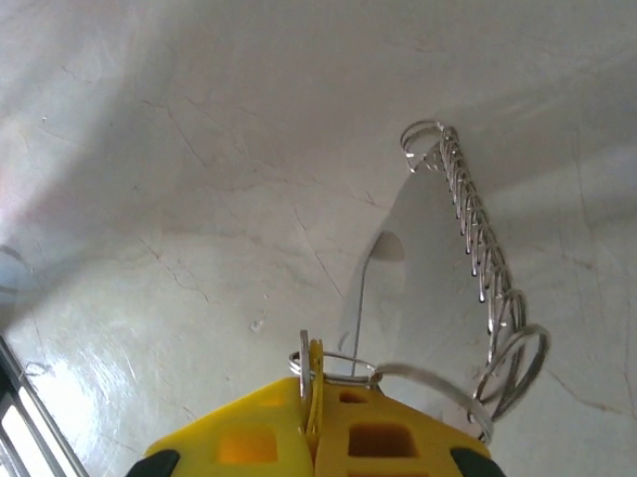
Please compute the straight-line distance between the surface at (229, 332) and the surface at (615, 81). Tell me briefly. They're about 8.7 in apart.
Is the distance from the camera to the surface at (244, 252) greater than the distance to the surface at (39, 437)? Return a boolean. False
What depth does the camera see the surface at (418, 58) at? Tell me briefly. I'd estimate 8.5 in.
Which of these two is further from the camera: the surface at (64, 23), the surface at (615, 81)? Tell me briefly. The surface at (64, 23) is more distant.
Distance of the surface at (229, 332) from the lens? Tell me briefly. That's 9.6 in.
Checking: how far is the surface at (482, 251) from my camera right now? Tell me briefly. The surface at (482, 251) sits about 7.4 in away.
